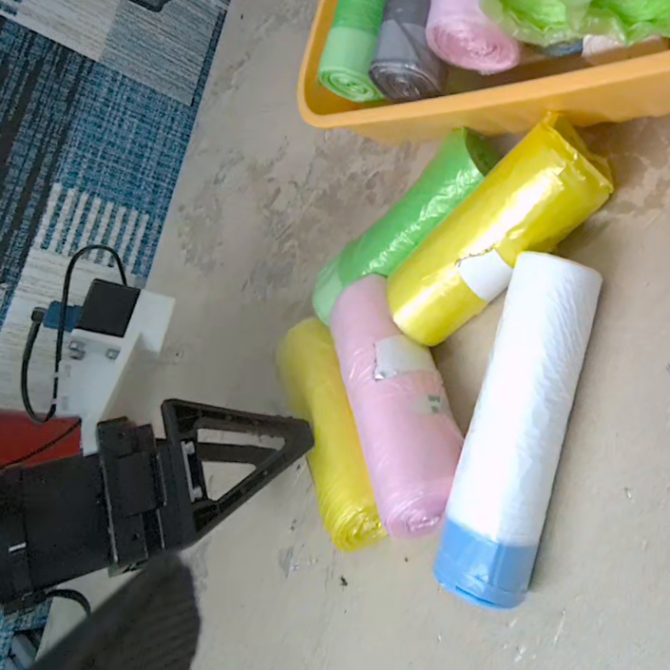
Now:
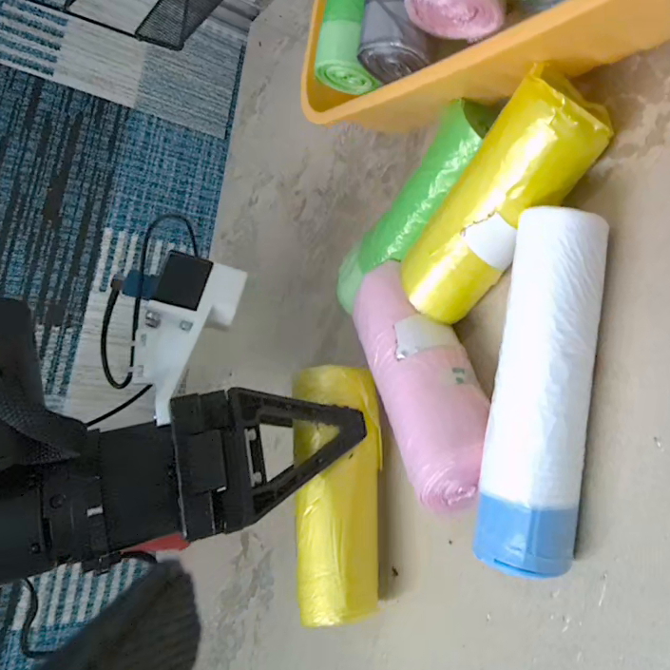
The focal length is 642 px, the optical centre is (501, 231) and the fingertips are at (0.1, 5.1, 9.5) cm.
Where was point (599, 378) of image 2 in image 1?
[574, 423]
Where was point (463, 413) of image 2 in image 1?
[436, 444]
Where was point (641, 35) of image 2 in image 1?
[654, 105]
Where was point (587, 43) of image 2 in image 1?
[602, 103]
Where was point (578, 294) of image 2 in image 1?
[566, 343]
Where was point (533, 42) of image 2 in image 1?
[553, 97]
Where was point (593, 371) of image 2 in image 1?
[570, 415]
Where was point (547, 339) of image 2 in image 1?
[533, 384]
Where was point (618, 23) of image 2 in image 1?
[636, 93]
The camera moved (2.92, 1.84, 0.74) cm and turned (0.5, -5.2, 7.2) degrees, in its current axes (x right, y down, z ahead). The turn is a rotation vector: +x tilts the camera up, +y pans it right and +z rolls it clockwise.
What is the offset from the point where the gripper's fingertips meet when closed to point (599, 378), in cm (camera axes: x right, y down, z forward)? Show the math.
Same point in image 1: (574, 423)
Lens distortion: small
Without the rotation = (574, 423) rotated by (-0.5, 5.2, -7.2) degrees = (658, 418)
Parallax in x = 658 − 599 = 59 px
Pixels from centre = 658 − 501 = 157 px
Depth = (focal length × move right − pixels from centre × move ahead) ÷ parallax = (642 × 2.92 − 157 × 0.74) ÷ 59 = (1874.64 − 116.18) ÷ 59 = 1758.46 ÷ 59 = 29.8 cm
Right of the camera ≈ 4.5 cm
Down from the camera ≈ 6.4 cm
Offset = (right, down, depth) − fingertips = (4.5, 6.4, 29.8) − (0.1, 5.1, 9.5) = (4.4, 1.3, 20.3) cm
Would closing now pinch that exact spot? no
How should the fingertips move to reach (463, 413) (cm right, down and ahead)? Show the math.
Same point in image 1: (436, 444)
Lens distortion: small
Without the rotation = (436, 444) rotated by (-0.5, 5.2, -7.2) degrees = (522, 452)
Parallax in x = 522 − 463 = 59 px
Pixels from centre = 522 − 501 = 21 px
Depth = (focal length × move right − pixels from centre × move ahead) ÷ parallax = (642 × 2.92 − 21 × 0.74) ÷ 59 = (1874.64 − 15.54) ÷ 59 = 1859.1 ÷ 59 = 31.5 cm
Right of the camera ≈ -1.9 cm
Down from the camera ≈ 8.3 cm
Offset = (right, down, depth) − fingertips = (-1.9, 8.3, 31.5) − (0.1, 5.1, 9.5) = (-2.0, 3.2, 22.0) cm
Would closing now pinch that exact spot? no
